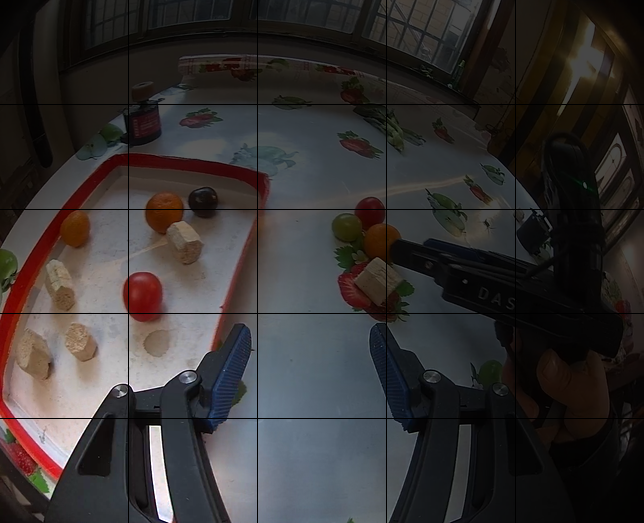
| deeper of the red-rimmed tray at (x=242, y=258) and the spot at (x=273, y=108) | the spot at (x=273, y=108) |
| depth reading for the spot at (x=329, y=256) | 0.220 m |
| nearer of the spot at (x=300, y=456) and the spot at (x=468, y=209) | the spot at (x=300, y=456) |
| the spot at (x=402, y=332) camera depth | 0.191 m |
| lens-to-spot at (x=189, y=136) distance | 0.298 m |
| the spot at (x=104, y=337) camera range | 0.130 m |
